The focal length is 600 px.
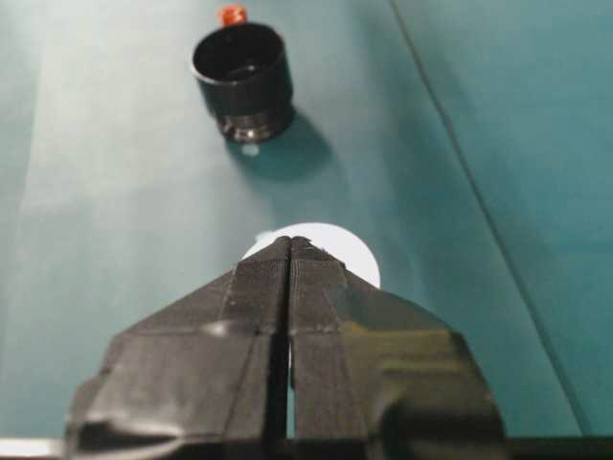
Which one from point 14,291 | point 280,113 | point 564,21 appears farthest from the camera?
point 564,21

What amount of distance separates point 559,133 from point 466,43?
13.2 centimetres

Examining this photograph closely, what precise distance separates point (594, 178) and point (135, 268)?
0.327 m

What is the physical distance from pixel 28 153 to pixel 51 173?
4.0 cm

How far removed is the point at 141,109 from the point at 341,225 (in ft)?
0.749

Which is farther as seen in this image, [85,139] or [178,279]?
[85,139]

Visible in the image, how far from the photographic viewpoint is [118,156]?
49.2 cm

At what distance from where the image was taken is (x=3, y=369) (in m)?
0.386

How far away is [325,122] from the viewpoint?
484 millimetres

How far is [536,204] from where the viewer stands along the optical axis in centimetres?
40.9

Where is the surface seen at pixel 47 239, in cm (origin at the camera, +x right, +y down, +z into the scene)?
(-20.4, -1.4, 44.8)

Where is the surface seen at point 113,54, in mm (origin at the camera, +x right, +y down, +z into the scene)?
(-201, -200, 583)

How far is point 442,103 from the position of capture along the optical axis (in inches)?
18.89

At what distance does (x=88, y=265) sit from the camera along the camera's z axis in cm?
42.8

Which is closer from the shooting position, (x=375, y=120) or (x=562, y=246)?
(x=562, y=246)

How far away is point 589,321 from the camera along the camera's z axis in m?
0.354

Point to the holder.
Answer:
(241, 78)

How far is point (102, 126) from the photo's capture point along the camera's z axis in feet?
1.702
